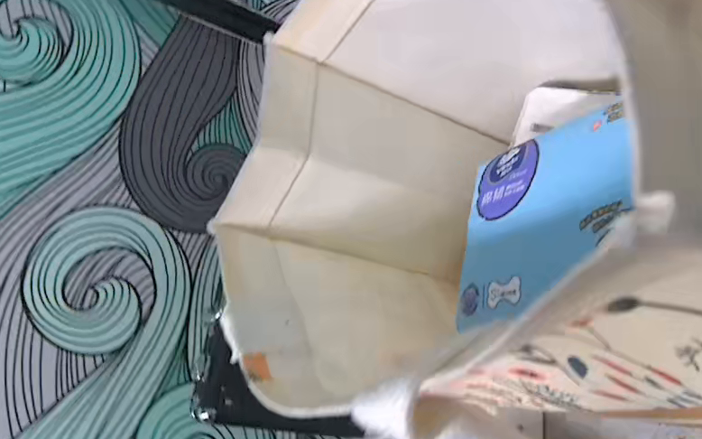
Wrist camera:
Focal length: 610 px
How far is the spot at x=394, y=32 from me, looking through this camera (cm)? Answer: 34.0 centimetres
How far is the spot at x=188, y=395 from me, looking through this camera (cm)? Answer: 81.4 centimetres
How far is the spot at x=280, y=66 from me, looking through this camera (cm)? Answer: 36.2 centimetres
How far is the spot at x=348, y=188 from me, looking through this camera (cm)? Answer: 36.9 centimetres
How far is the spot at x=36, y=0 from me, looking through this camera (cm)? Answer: 81.8 centimetres
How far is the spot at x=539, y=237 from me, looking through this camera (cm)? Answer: 27.6 centimetres
